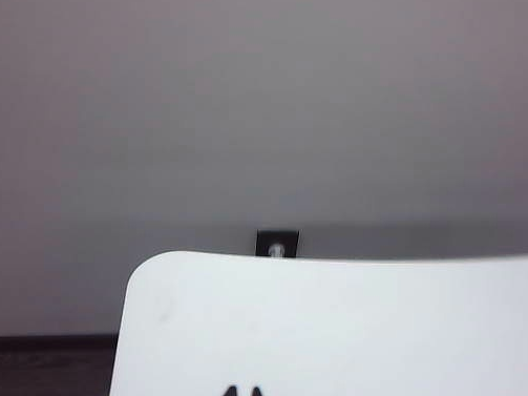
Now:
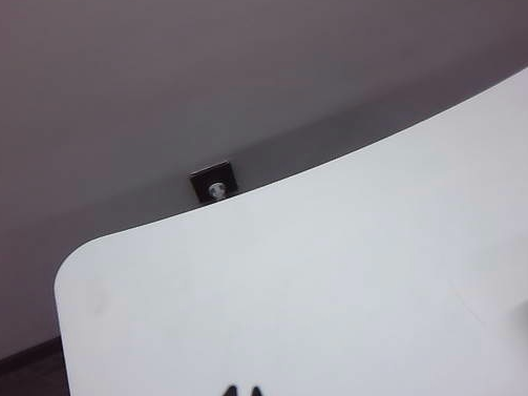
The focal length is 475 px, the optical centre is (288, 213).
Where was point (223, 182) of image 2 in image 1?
[285, 246]
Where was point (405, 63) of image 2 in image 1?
[496, 199]
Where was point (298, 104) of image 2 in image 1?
[383, 200]
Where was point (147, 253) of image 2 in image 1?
[223, 281]
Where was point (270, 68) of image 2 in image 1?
[372, 159]
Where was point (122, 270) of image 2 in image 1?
[195, 288]
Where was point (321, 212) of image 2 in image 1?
[401, 304]
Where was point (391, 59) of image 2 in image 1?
[484, 190]
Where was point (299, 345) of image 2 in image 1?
out of view
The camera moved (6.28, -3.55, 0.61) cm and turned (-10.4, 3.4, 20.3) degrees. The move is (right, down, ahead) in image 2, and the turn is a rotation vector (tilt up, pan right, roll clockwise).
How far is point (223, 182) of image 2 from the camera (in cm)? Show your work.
Match in image 1: (285, 246)
Lens distortion: small
With the camera's turn undone = (285, 246) rotated by (10.4, -3.4, -20.3) degrees = (254, 165)
Shift in x = 254 - 223 = 31 px
Pixels from centre = 254 - 288 = -34 px
Depth = (focal length · move right - pixels from centre · move ahead) / shift = (475 · 6.28 - (-34) · 0.61) / 31 = (2983 - (-20.74)) / 31 = 3003.74 / 31 = 96.9 cm
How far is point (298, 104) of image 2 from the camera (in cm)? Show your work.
Match in image 1: (383, 200)
Lens distortion: small
With the camera's turn undone = (383, 200) rotated by (10.4, -3.4, -20.3) degrees = (331, 87)
Shift in x = 331 - 298 = 33 px
Pixels from centre = 331 - 288 = 43 px
Depth = (focal length · move right - pixels from centre · move ahead) / shift = (475 · 6.28 - 43 · 0.61) / 33 = (2983 - 26.23) / 33 = 2956.77 / 33 = 89.6 cm
